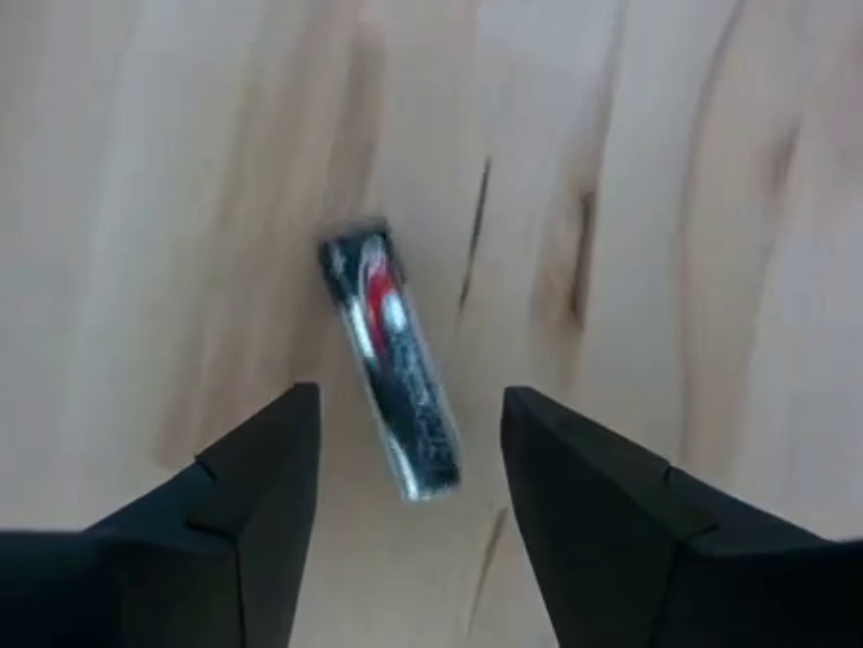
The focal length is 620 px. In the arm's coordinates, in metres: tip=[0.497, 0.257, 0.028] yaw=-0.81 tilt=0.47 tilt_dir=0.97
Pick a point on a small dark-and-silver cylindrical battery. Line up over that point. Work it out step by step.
Small dark-and-silver cylindrical battery: pixel (394, 386)
Going straight down, the gripper lands at: (418, 416)
Offset right in the image ≈ -0.004 m
Offset up in the image ≈ 0.006 m
Image right, in the arm's axes = (cos(yaw), sin(yaw)) = (cos(-0.81), sin(-0.81)) = (0.689, -0.724)
Image up, in the arm's axes = (-sin(yaw), cos(yaw)) = (0.724, 0.689)
Move = offset right · image right + offset up · image up = -0.004 · (0.689, -0.724) + 0.006 · (0.724, 0.689) = (0.002, 0.007) m
Target = tip + move = (0.497, 0.257) + (0.002, 0.007) = (0.499, 0.264) m
Distance to move = √(0.002² + 0.007²) = 0.007 m
Lined up to begin with (within 0.02 m)? 0.007 < 0.02, so yes
